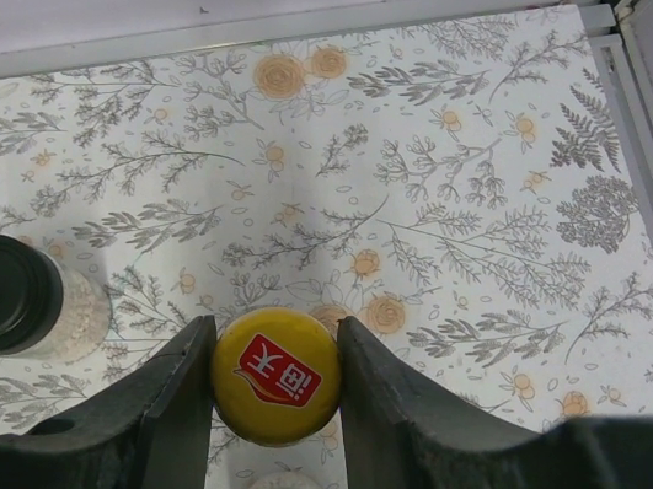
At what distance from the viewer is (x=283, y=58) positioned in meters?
0.425

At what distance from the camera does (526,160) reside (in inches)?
16.56

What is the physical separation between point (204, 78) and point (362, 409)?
1.218 ft

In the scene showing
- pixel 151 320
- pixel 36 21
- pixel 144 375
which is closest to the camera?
pixel 144 375

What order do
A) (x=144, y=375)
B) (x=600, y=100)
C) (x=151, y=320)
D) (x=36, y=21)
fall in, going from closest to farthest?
(x=144, y=375)
(x=151, y=320)
(x=36, y=21)
(x=600, y=100)

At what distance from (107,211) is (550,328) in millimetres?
331

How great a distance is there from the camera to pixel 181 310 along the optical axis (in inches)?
14.52

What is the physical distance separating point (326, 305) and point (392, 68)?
0.197 meters

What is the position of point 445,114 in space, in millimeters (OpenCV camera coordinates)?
(91, -100, 425)

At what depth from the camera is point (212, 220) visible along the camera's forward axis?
1.270ft

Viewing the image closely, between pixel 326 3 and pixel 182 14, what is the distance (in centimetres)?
11.7

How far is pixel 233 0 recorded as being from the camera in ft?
1.371

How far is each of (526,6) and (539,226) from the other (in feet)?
0.639

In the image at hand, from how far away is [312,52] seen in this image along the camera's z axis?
16.88 inches

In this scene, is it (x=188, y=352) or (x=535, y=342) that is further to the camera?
(x=535, y=342)

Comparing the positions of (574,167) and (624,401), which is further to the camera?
(574,167)

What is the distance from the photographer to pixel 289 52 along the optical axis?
16.81 inches

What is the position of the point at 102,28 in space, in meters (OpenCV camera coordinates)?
(-0.179, -0.173, 0.414)

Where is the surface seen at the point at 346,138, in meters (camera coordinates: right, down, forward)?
(0.014, -0.081, 0.413)

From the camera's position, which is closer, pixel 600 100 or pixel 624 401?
pixel 624 401

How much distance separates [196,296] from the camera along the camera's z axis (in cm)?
37.2

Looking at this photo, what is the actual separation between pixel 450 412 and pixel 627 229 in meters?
0.392

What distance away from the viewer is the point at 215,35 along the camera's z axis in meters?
0.428
